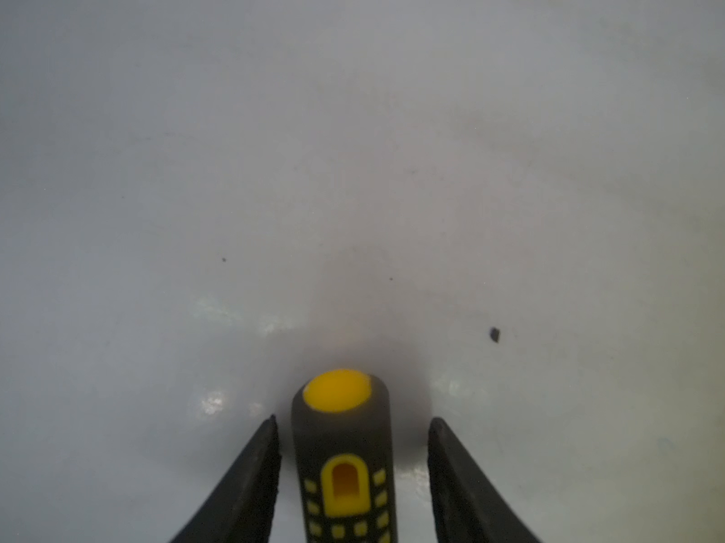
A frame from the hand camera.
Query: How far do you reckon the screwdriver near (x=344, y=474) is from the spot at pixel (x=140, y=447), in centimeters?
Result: approximately 6.8cm
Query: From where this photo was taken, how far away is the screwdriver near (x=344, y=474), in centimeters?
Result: approximately 7.3cm
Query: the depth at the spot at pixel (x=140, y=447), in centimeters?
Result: approximately 9.4cm
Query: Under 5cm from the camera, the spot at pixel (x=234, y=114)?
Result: no
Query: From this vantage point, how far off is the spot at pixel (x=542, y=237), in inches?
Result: approximately 3.6in
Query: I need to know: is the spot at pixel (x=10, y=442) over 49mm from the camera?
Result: yes
